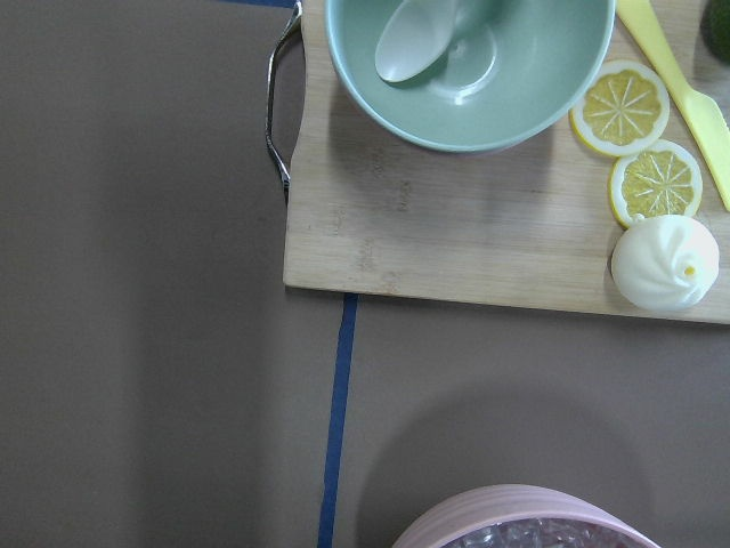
1. Estimate the camera's range to the spot at pixel <306, 225>. Report lengths in inches. No need to be exact.
13 in
2. Between the spot at pixel <438, 329> and the spot at pixel <306, 225>, what's the distance? Report lengths in inches. No need to be exact.
4 in
3. Looking at this photo, would you say the spot at pixel <373, 42> is nearer to the camera than the spot at pixel <136, 295>?
Yes
4. How far away does the spot at pixel <525, 255> sit from the point where this was shot? Report lengths in inches. No need to be exact.
13 in
5. Camera distance of the spot at pixel <429, 300>? Report lengths in inches. No need to be exact.
13 in
